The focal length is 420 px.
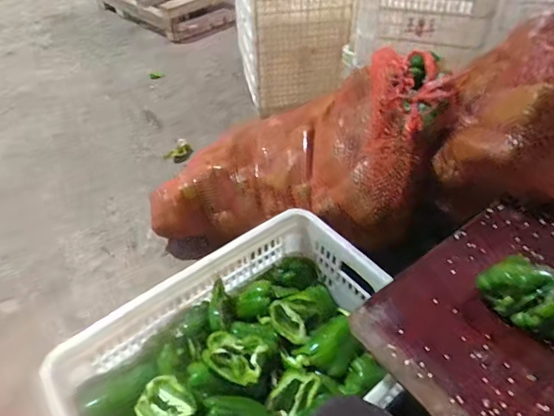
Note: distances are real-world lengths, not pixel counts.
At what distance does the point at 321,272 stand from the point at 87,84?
4.457 feet

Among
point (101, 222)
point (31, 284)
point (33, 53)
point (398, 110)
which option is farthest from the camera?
point (33, 53)

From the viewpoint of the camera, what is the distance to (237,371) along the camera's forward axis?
0.651m

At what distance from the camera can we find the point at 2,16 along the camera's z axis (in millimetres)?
2048

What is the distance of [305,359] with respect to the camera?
2.339 feet

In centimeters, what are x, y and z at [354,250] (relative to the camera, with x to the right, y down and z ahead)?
(13.6, 7.4, 73.0)

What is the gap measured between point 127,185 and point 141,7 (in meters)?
0.976

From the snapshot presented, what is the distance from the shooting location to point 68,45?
73.82 inches

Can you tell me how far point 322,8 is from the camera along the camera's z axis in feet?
3.846

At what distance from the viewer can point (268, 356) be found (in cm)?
67.1

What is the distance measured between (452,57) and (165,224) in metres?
0.814

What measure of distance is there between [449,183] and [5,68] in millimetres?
1904

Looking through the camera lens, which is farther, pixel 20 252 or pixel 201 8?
pixel 201 8

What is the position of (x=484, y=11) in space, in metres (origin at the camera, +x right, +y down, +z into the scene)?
(0.467, -0.441, 0.936)

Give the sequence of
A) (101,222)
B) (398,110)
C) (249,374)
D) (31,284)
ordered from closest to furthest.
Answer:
(249,374)
(398,110)
(31,284)
(101,222)

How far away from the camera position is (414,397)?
489 millimetres

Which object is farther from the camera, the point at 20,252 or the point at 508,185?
the point at 20,252

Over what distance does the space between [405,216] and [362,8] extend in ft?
2.073

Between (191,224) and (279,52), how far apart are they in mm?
610

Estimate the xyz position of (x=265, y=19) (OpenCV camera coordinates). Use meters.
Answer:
(-0.034, -0.539, 1.187)

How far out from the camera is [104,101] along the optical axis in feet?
5.098

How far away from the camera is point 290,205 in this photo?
2.990ft

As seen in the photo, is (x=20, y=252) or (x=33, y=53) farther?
(x=33, y=53)
